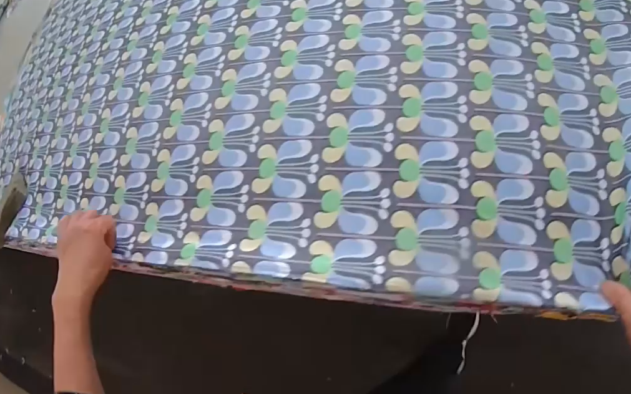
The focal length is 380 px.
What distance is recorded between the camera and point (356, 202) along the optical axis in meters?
0.387

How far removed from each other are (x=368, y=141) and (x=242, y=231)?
16.6 centimetres

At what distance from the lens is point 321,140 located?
42.2 centimetres

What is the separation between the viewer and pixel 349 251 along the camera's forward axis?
36.8 centimetres

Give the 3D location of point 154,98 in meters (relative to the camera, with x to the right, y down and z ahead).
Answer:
(-0.240, -0.148, 0.519)

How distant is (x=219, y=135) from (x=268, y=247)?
0.164 meters

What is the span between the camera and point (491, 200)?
349 millimetres

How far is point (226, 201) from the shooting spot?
1.423 feet

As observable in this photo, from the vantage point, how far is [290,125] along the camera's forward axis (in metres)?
0.439

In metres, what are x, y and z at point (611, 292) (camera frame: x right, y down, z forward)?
(0.274, 0.084, 0.271)

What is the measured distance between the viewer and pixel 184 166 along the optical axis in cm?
47.1

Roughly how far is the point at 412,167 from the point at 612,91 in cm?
26.3

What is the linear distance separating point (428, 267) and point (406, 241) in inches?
1.35

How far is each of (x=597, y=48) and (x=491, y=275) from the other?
0.322 meters

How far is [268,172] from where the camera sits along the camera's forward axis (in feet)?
1.406

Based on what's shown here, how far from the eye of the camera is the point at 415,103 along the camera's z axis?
40.1cm

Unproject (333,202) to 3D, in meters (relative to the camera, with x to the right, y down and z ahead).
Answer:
(0.018, 0.006, 0.393)

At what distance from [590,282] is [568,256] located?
3.8 centimetres
